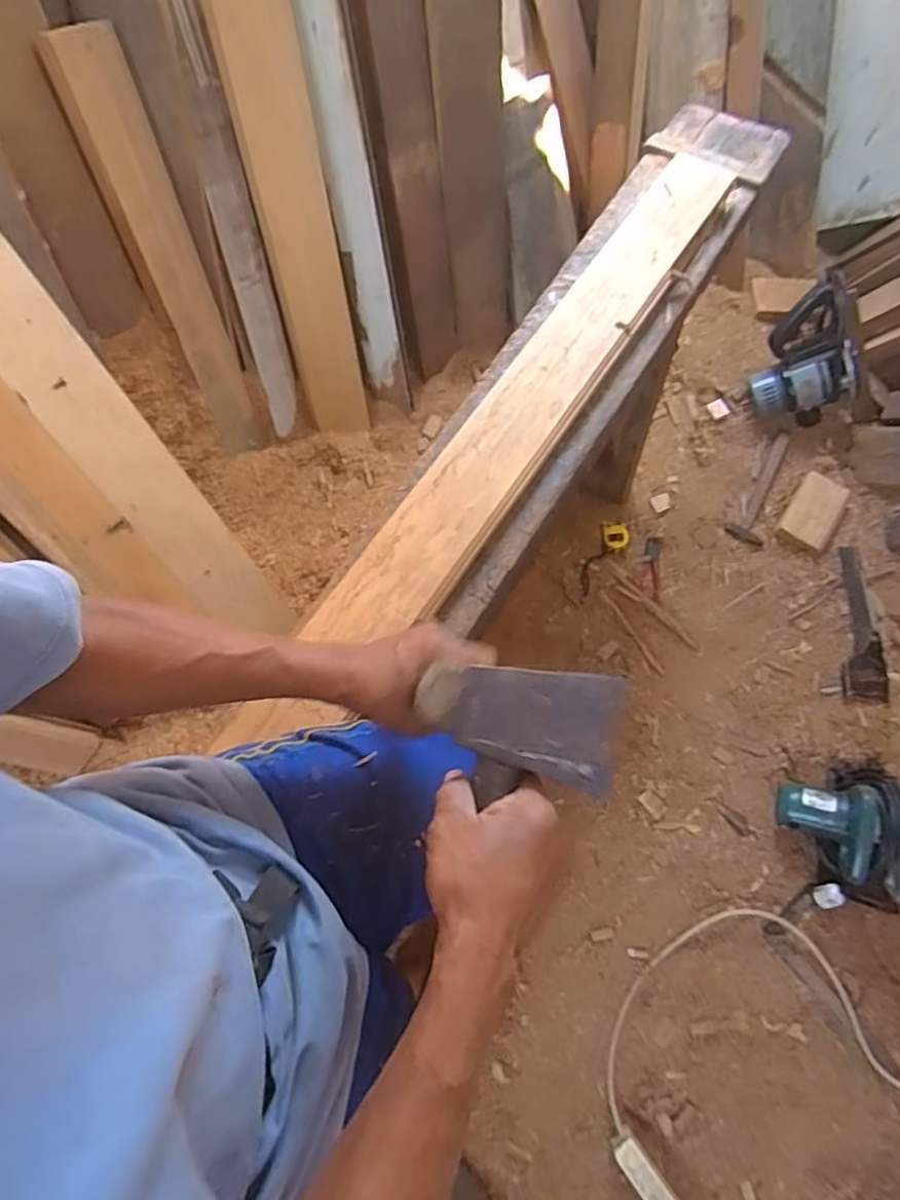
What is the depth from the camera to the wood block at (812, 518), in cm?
136.1
